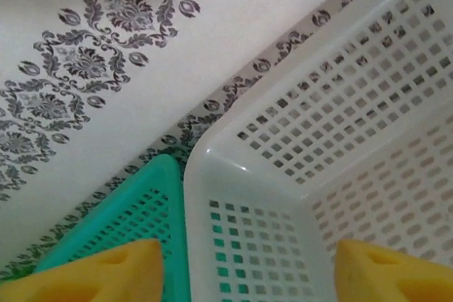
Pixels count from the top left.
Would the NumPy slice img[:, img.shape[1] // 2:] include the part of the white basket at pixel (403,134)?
yes

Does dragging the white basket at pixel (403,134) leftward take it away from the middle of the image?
no

